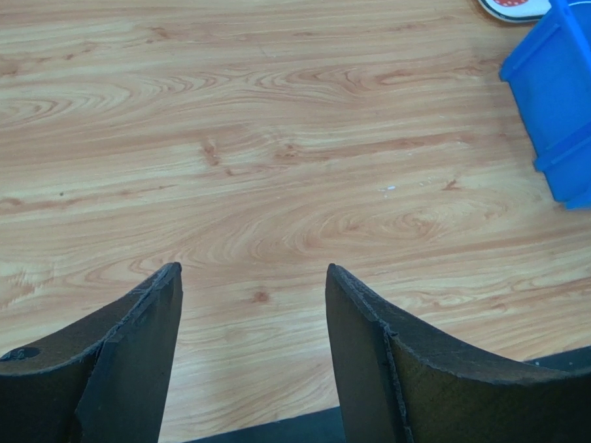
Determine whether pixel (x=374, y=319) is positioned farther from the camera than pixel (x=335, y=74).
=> No.
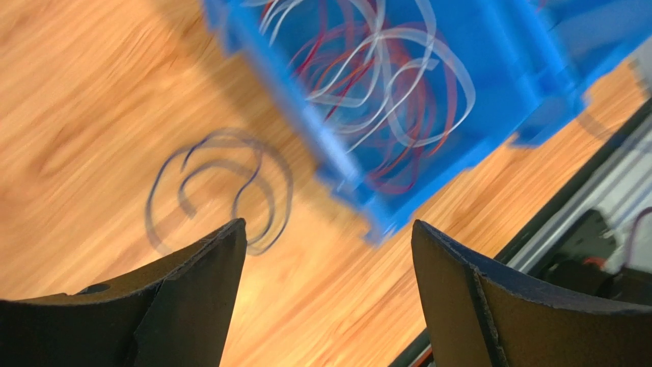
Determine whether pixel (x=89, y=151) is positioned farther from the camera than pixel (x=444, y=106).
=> No.
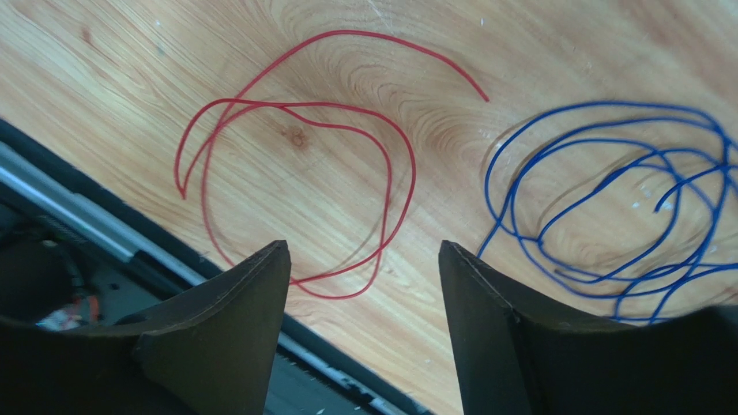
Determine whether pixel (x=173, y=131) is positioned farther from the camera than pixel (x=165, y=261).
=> No.
